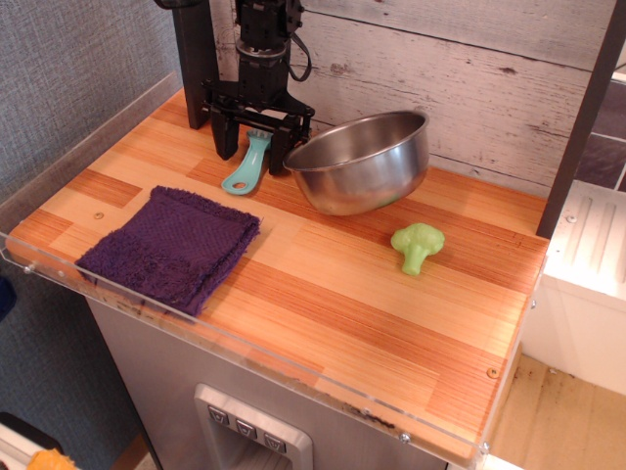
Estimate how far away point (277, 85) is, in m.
0.502
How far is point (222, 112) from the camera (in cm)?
51.3
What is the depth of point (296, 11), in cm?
46.8
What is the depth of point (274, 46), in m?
0.465
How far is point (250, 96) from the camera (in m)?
0.495
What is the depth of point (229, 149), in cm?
54.7
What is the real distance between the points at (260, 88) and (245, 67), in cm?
2.1
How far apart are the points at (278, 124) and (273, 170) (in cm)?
4.3
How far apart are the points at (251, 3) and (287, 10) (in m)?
0.028
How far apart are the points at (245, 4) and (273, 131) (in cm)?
10.5
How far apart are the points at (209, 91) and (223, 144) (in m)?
0.047
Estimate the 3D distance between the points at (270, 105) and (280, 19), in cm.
7.0
